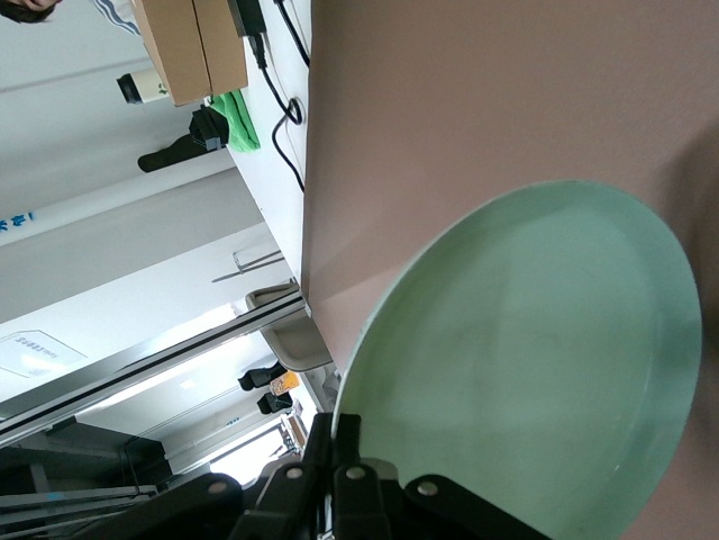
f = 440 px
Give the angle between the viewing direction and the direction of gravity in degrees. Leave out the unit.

73

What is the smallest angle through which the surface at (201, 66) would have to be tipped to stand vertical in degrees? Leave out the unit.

7

